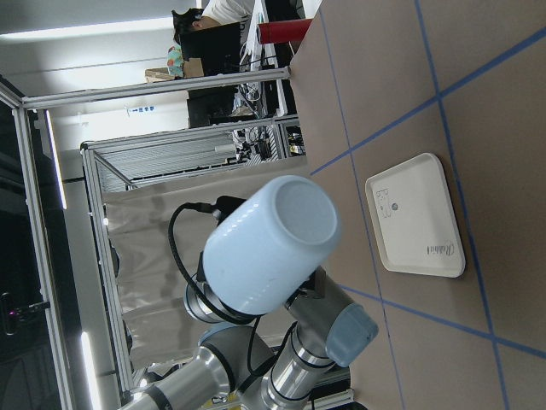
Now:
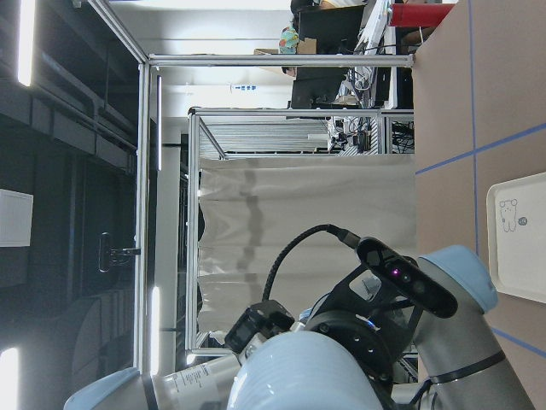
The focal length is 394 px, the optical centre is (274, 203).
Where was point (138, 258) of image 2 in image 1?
[49, 312]
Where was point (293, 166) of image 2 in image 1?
[199, 184]
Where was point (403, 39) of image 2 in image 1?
[282, 49]
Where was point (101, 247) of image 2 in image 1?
[4, 309]
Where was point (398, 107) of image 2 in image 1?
[289, 113]
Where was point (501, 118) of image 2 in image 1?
[363, 119]
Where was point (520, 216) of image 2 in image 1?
[392, 202]
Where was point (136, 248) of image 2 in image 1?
[45, 301]
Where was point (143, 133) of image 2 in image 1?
[30, 178]
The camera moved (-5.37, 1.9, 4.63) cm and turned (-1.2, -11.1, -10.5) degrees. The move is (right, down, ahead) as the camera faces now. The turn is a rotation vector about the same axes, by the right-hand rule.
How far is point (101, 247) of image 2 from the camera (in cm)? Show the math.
In image 1: (4, 309)
Lens distortion: small
Corrected for the turn = (4, 309) rotated by (1.2, 11.1, 10.5) degrees = (93, 251)
Disparity in x = 93 − 101 = -8 px, too small to triangulate
Depth by eye ≈ 124.4 cm
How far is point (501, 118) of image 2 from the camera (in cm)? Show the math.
In image 1: (363, 119)
Lens distortion: small
Corrected for the turn = (363, 119) rotated by (1.2, 11.1, 10.5) degrees = (464, 130)
Disparity in x = 464 − 501 = -37 px
Pixels from centre = 464 − 274 = 190 px
Depth = (focal length × move right − pixels from centre × move ahead) / disparity = (394 × (-5.37) − 190 × 4.63) / (-37) = (-2115.78 − 879.7) / (-37) = -2995.48 / (-37) = 81.0 cm
